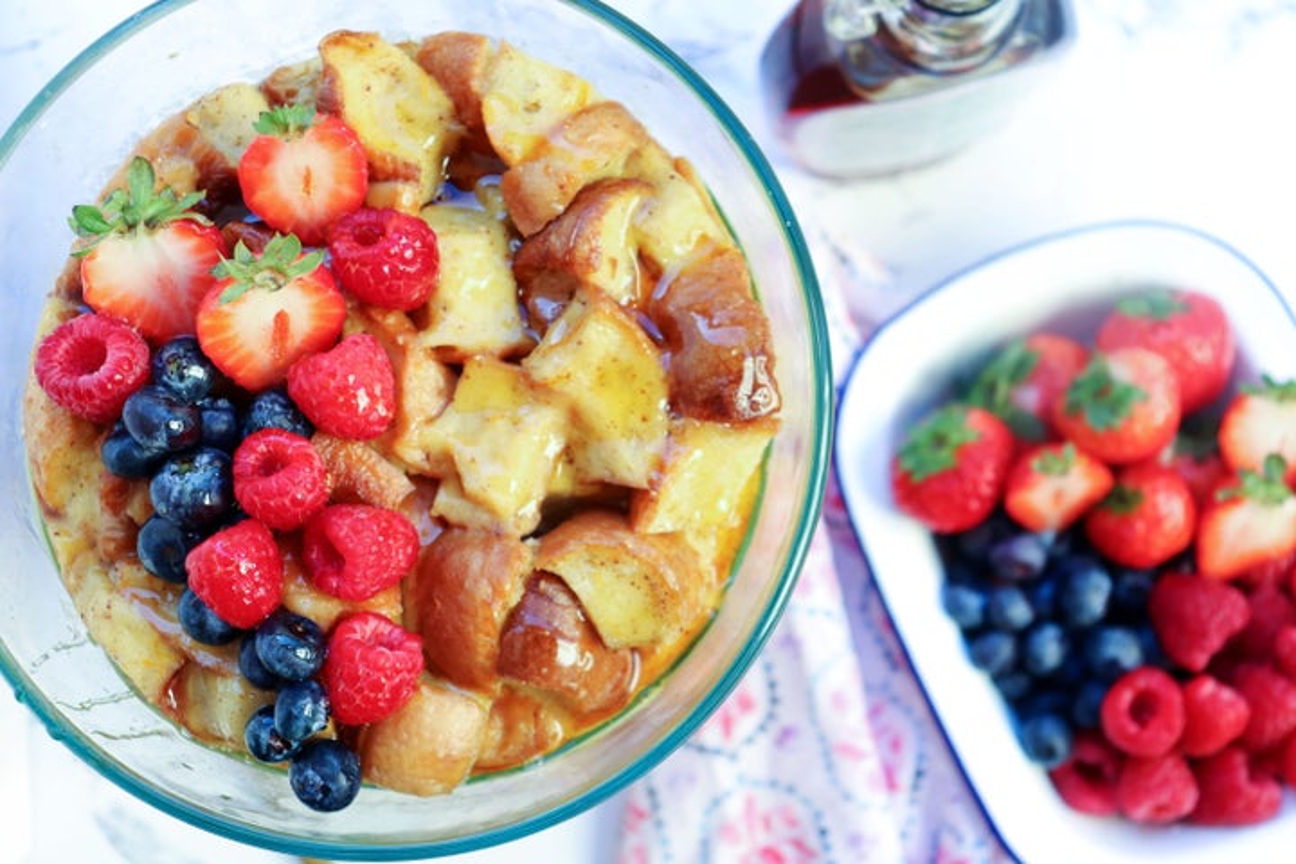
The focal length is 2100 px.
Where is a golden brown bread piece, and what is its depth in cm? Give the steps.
Location: (717, 341)
Endpoints: (699, 258), (735, 420)
Size in pixels = sqrt((735 - 699)^2 + (420 - 258)^2) = 166 px
True size ≈ 3.3 cm
Distance = focal length * true size / size in pixels = 2100 * 3.3 / 166 = 41.7 cm
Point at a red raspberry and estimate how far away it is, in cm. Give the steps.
Location: (359, 549)
Endpoints: (303, 555), (418, 544)
Size in pixels = sqrt((418 - 303)^2 + (555 - 544)^2) = 116 px
True size ≈ 2.2 cm
Distance = focal length * true size / size in pixels = 2100 * 2.2 / 116 = 39.8 cm
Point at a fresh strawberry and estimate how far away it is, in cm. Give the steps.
Location: (146, 254)
Endpoints: (126, 170), (168, 339)
Size in pixels = sqrt((168 - 126)^2 + (339 - 170)^2) = 174 px
True size ≈ 3.5 cm
Distance = focal length * true size / size in pixels = 2100 * 3.5 / 174 = 42.2 cm
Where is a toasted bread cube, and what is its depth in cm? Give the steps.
Location: (607, 389)
Endpoints: (578, 297), (638, 486)
Size in pixels = sqrt((638 - 578)^2 + (486 - 297)^2) = 198 px
True size ≈ 4.0 cm
Distance = focal length * true size / size in pixels = 2100 * 4.0 / 198 = 42.4 cm
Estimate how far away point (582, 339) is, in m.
0.417
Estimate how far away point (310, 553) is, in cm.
41.3
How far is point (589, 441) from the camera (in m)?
0.427
